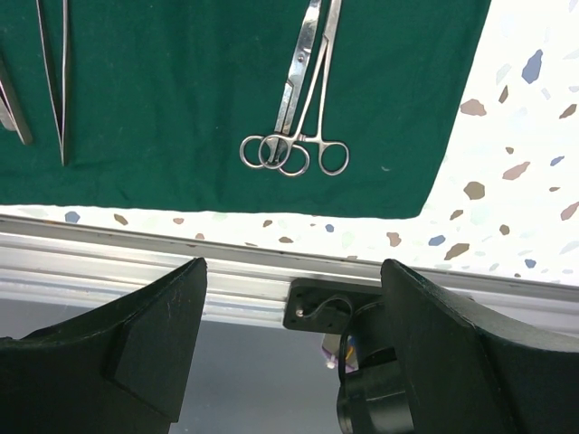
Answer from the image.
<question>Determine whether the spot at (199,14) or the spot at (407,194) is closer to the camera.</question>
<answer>The spot at (199,14).</answer>
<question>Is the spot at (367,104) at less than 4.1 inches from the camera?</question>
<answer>No.</answer>
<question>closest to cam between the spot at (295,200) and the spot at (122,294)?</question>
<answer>The spot at (295,200).</answer>
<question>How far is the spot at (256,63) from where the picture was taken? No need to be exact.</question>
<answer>9 inches.</answer>
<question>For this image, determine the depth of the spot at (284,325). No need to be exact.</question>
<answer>15 inches.</answer>
